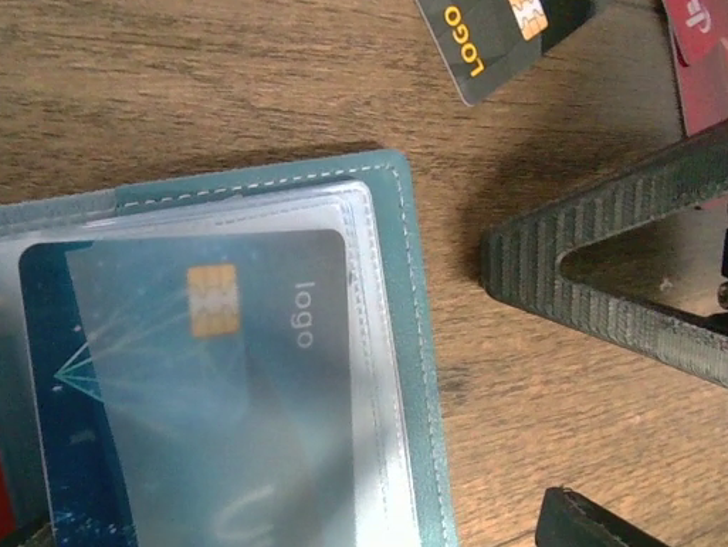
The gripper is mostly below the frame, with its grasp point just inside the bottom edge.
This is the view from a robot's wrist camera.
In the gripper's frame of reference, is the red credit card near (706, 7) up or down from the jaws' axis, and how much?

Move 8.7 centimeters up.

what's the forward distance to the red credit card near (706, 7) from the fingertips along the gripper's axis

10.3 centimeters along the approach axis.

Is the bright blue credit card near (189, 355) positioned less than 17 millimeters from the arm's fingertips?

No

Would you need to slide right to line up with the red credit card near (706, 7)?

Yes

